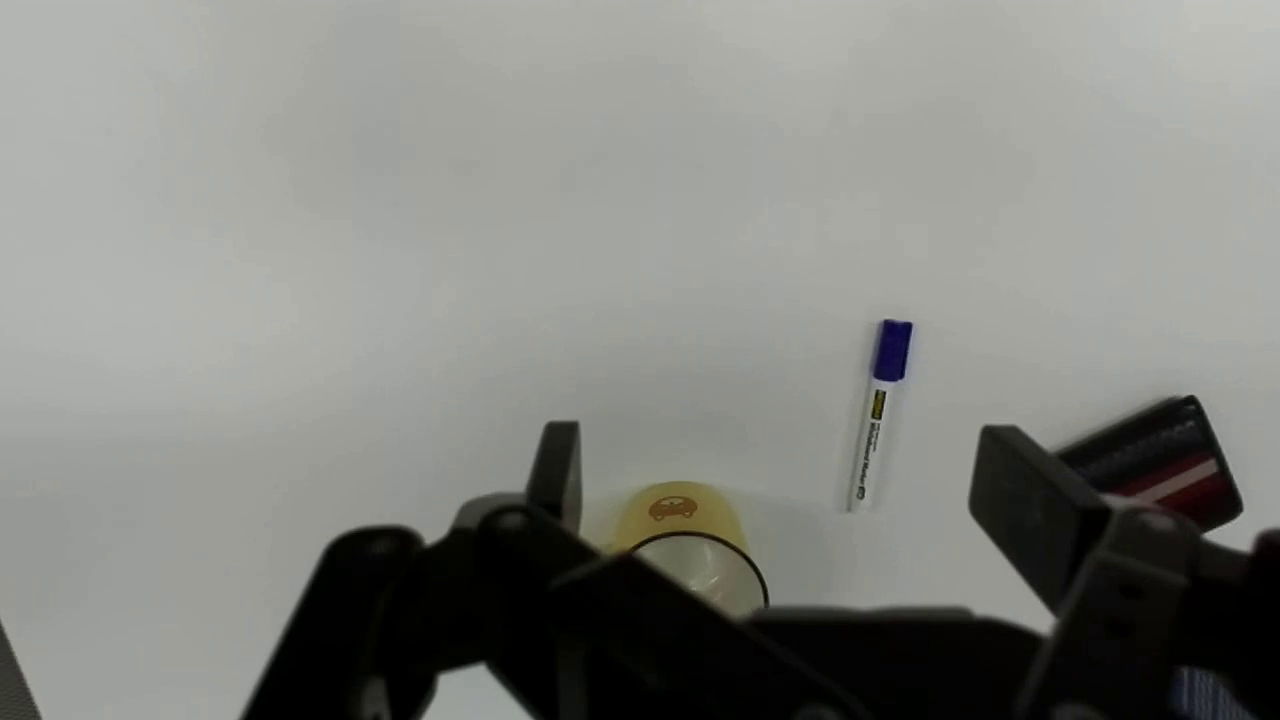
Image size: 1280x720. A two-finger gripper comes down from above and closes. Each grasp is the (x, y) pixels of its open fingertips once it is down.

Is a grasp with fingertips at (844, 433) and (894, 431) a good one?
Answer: Yes

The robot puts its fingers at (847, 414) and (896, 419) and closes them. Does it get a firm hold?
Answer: Yes

